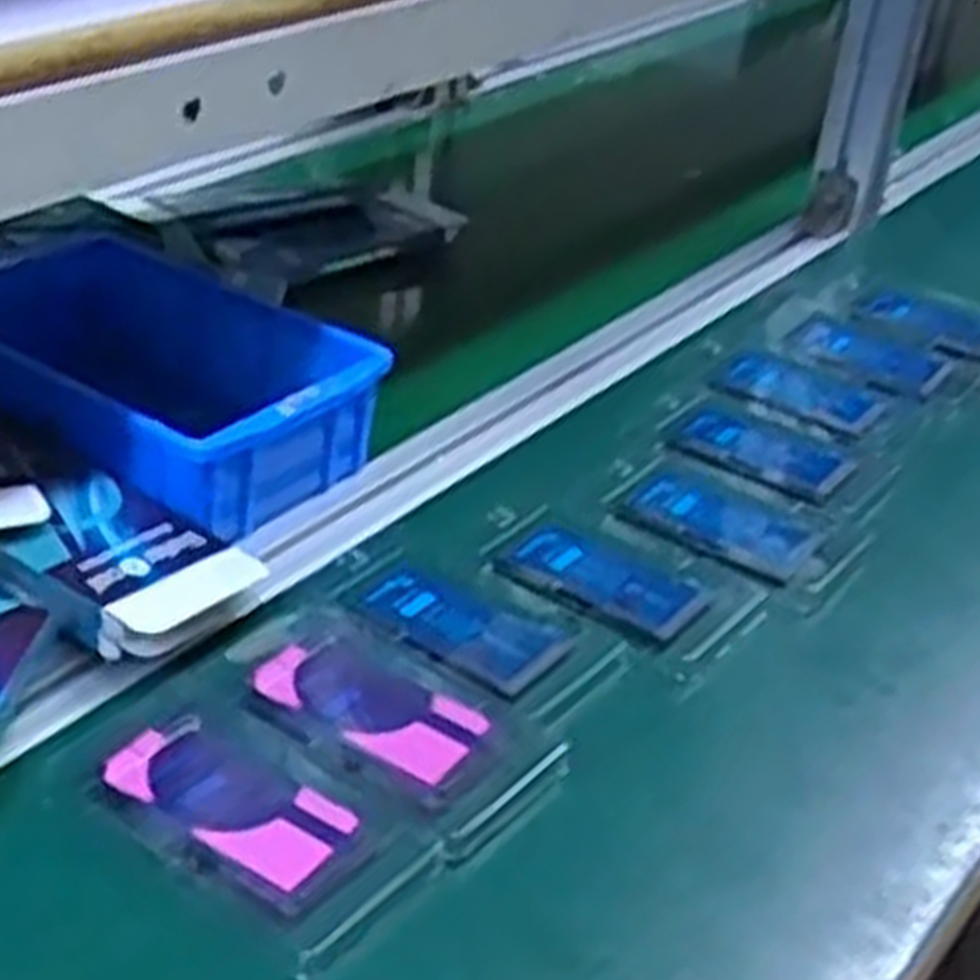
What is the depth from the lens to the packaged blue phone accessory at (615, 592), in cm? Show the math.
Opposite edges: (513, 541), (692, 624)
True size across the view ≈ 8.6 cm
Apparent size = √((692 − 513)² + (624 − 541)²) = 197 px
Focal length ≈ 1540 px
Depth = focal length × true size ÷ apparent size = 1540 × 8.6 ÷ 197 = 67.2 cm
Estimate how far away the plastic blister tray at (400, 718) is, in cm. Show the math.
Opposite edges: (264, 632), (514, 817)
True size across the view ≈ 11.7 cm
Apparent size = √((514 − 264)² + (817 − 632)²) = 311 px
Depth = focal length × true size ÷ apparent size = 1540 × 11.7 ÷ 311 = 57.9 cm
